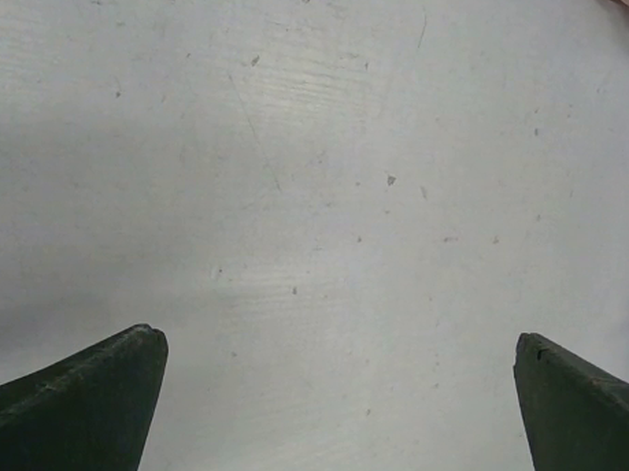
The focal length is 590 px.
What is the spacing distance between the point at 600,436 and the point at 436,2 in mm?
228

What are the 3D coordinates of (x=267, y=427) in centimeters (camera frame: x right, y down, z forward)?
(-2.0, 8.3, 25.2)

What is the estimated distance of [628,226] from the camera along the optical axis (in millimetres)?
436

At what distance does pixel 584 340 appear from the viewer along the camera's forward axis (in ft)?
1.390

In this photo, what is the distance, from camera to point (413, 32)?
0.874ft

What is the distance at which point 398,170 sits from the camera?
275 millimetres

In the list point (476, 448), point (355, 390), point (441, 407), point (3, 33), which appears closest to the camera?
point (3, 33)

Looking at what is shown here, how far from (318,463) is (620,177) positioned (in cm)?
29.8

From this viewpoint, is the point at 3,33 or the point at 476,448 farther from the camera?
the point at 476,448

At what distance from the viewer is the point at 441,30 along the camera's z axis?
0.910 ft

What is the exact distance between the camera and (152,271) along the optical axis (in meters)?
0.210

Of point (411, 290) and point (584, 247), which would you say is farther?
point (584, 247)

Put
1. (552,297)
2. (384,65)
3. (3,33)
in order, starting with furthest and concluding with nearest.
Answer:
1. (552,297)
2. (384,65)
3. (3,33)

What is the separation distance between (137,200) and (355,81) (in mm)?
104

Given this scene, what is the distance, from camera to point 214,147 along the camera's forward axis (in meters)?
0.217

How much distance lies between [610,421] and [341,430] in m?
0.205

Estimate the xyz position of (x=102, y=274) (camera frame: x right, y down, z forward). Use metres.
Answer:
(-0.069, 0.013, 0.199)

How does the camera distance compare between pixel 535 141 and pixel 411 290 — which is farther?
pixel 535 141

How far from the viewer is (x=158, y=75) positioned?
0.201m

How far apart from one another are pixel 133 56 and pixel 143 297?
79mm

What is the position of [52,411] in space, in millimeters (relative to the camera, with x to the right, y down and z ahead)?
(-42, 29, 98)

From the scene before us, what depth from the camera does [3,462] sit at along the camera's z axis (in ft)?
0.278

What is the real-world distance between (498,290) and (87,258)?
23.4 centimetres
